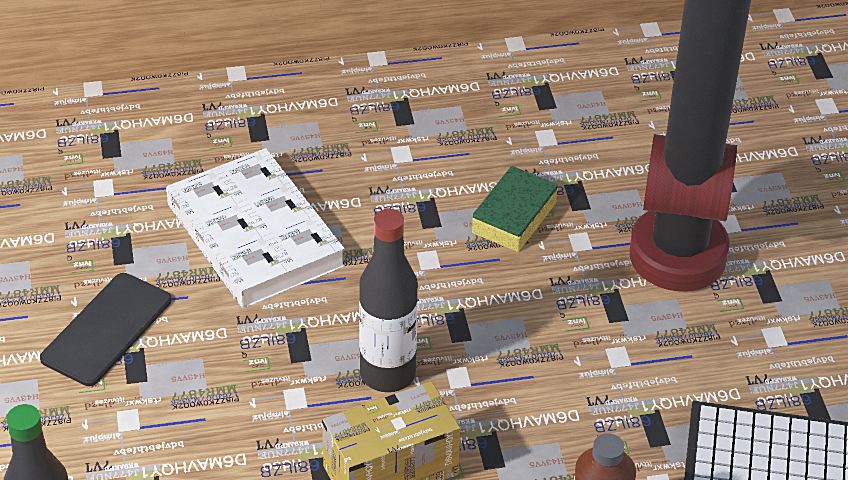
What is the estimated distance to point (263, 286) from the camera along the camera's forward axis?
2.25 m

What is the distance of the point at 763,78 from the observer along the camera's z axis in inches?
99.92

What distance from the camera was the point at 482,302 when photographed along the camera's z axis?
2.27 metres

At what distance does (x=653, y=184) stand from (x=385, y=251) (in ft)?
1.08

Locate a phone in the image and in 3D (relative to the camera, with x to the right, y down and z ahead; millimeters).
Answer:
(105,329), at (-345, 97, 2219)

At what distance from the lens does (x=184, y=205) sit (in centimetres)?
232.3

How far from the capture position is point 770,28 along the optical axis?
260.5 centimetres

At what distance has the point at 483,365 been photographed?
220.3cm

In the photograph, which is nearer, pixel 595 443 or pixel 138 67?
pixel 595 443

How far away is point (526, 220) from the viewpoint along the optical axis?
2314 millimetres

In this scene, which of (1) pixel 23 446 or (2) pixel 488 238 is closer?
(1) pixel 23 446

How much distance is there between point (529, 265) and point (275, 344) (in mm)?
306

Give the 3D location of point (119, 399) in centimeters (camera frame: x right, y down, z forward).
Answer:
(-32.1, 16.8, 216.1)

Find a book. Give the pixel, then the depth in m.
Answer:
(255, 227), 2.301 m

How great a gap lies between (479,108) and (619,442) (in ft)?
2.09

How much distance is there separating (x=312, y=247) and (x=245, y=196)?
112 mm

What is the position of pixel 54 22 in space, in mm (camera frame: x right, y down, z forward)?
(-439, -259, 2436)

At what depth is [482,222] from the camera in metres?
2.32
